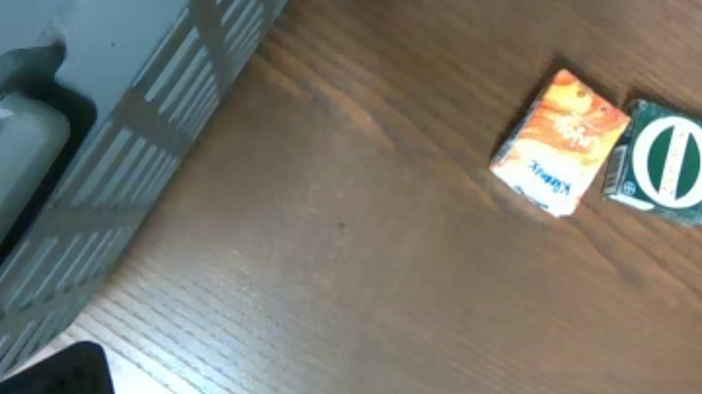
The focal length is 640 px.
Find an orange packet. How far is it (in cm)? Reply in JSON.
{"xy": [560, 143], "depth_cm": 37.1}
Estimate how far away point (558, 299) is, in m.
0.391
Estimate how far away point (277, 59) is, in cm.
38.1
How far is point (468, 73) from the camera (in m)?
0.400
